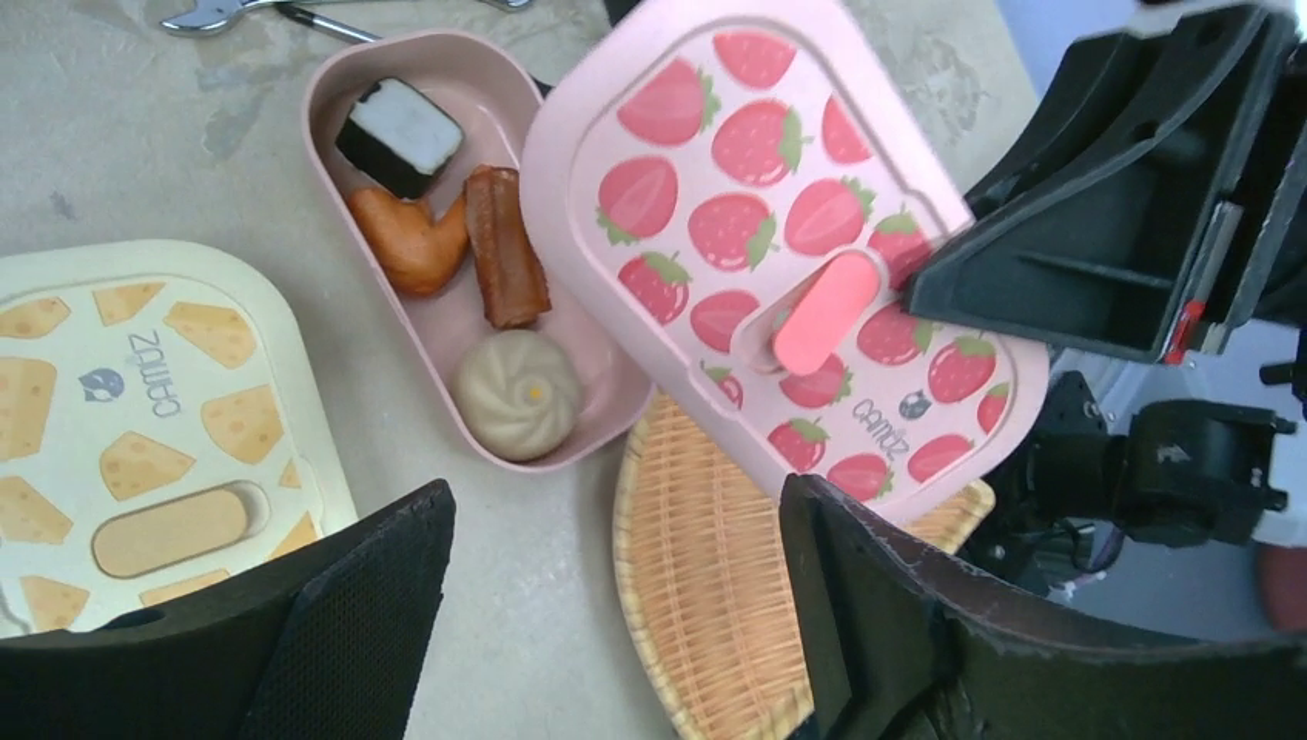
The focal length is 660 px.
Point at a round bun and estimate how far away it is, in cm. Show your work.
Location: (518, 395)
Endpoints: (483, 340), (556, 449)
Apparent size = √((556 − 483)² + (449 − 340)²) = 131 px
Actual size ≈ 5.7 cm
Distance from the camera = focal length × actual size ÷ apparent size = 660 × 5.7 ÷ 131 = 28.7 cm
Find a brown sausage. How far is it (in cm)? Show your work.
Location: (506, 247)
Endpoints: (486, 167), (522, 328)
Apparent size = √((522 − 486)² + (328 − 167)²) = 165 px
Actual size ≈ 7.4 cm
Distance from the camera = focal length × actual size ÷ apparent size = 660 × 7.4 ÷ 165 = 29.6 cm
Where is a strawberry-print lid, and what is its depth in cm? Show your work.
Location: (726, 202)
Endpoints: (660, 386), (922, 135)
Apparent size = √((922 − 660)² + (386 − 135)²) = 363 px
Actual size ≈ 10.2 cm
Distance from the camera = focal length × actual size ÷ apparent size = 660 × 10.2 ÷ 363 = 18.5 cm
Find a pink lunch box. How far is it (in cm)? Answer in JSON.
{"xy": [312, 125], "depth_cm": 25.6}
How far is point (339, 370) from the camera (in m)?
0.284
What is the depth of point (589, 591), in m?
0.333
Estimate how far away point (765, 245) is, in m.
0.186
